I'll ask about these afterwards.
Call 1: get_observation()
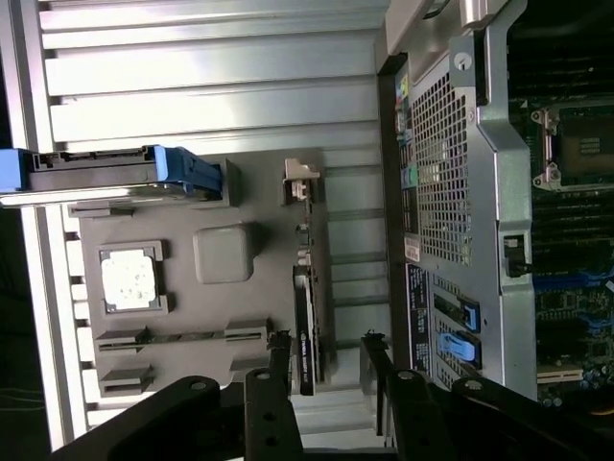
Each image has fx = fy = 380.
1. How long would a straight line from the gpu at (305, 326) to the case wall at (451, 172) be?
5.6 inches
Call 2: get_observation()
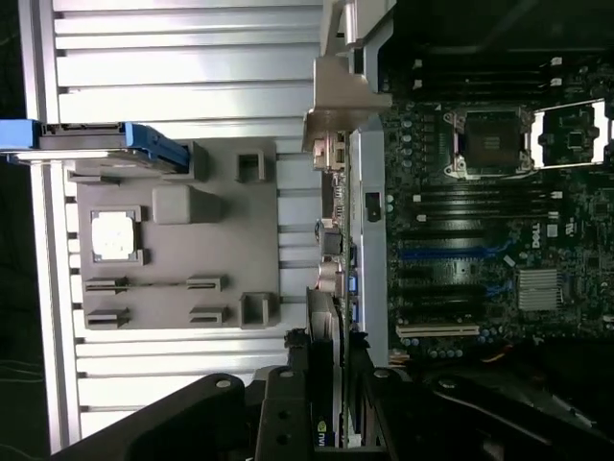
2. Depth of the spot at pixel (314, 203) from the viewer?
16.4 inches
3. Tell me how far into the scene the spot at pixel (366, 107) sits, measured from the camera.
4.5 inches
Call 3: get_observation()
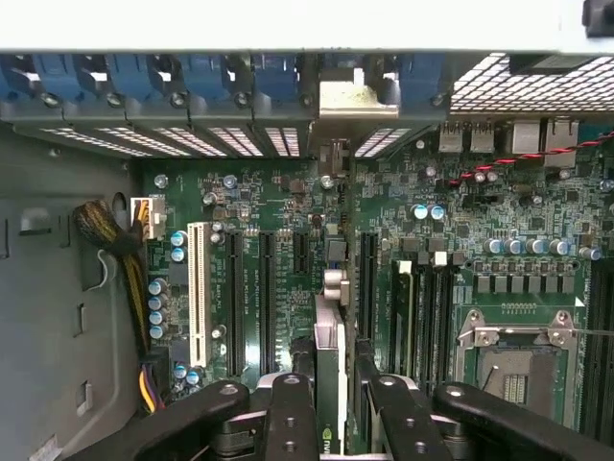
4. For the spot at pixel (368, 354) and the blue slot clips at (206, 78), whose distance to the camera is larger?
the spot at pixel (368, 354)
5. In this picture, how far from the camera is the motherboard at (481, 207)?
8.9 inches
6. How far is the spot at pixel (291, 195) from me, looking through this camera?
9.0 inches
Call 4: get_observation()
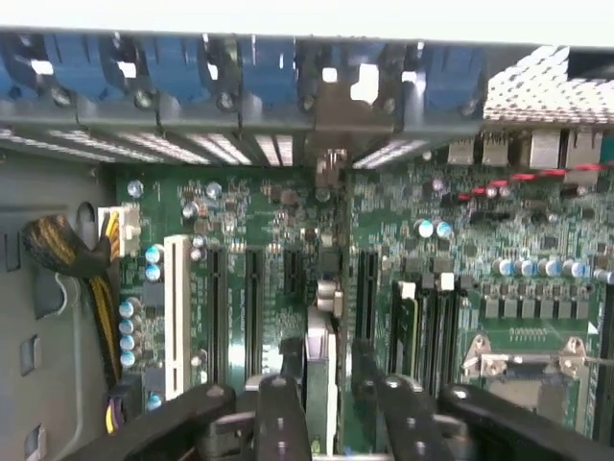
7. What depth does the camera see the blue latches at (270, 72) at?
3.2 inches
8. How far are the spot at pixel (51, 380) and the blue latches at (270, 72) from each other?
6.4 inches
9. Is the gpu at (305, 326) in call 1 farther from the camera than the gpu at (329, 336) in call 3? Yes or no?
yes
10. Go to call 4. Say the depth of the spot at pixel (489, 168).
8.1 inches
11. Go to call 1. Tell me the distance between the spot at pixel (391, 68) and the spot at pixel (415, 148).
2.9 inches
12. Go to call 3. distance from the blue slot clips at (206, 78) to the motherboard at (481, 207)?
7.2 inches
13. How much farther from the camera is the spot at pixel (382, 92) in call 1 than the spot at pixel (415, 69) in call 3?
8.4 inches
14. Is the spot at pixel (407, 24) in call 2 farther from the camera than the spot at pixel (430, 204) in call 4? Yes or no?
yes
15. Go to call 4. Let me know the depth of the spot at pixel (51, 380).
6.4 inches
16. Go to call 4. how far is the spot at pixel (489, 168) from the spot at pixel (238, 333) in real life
6.5 inches
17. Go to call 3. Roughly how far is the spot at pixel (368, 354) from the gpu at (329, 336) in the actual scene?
0.6 inches
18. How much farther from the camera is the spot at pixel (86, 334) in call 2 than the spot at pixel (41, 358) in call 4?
10.7 inches
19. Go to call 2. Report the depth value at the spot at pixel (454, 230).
15.8 inches
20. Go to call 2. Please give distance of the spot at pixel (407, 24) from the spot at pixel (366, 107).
10.7 inches
